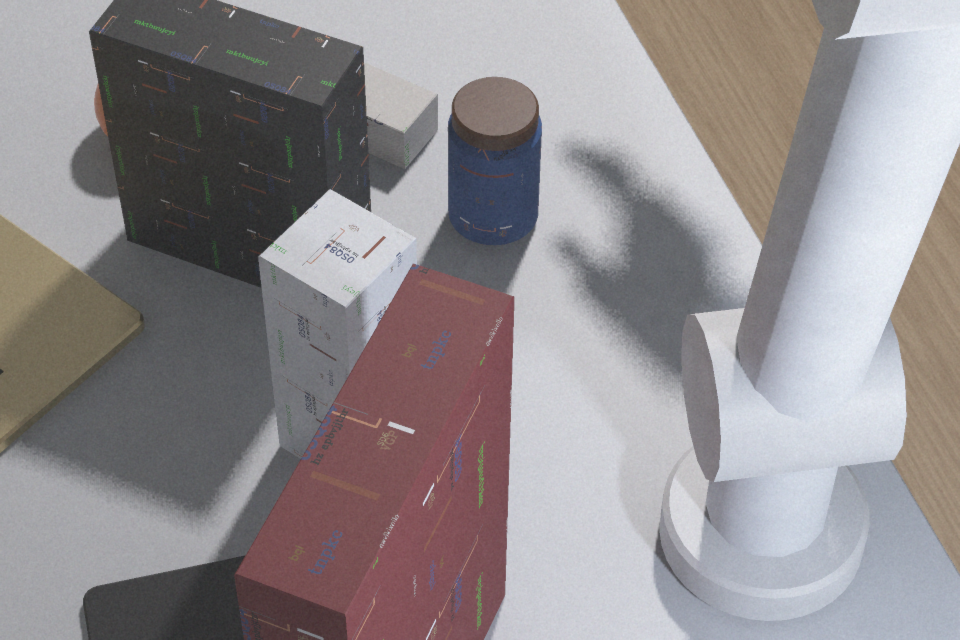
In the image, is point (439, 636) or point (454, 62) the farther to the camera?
point (454, 62)

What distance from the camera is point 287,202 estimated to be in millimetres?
1431

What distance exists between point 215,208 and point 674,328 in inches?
12.90

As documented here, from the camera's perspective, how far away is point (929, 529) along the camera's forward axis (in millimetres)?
1397

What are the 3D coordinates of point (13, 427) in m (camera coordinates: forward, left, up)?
(1.428, 0.309, -0.071)

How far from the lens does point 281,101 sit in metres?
1.35

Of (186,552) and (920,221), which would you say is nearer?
(920,221)

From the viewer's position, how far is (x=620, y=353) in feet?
4.87

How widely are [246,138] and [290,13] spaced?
32.0cm

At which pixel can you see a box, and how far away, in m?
(399, 484), 1.054 m

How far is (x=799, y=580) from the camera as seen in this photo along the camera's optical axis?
133.1 centimetres

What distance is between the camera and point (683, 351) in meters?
1.30

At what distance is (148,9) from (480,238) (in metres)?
0.29

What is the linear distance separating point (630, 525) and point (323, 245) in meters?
0.28

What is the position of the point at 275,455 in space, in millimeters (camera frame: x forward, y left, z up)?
(1430, 136, -90)

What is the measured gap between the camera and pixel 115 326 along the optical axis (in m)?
1.48

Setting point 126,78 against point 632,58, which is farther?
point 632,58

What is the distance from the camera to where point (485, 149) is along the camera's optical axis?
1465 mm
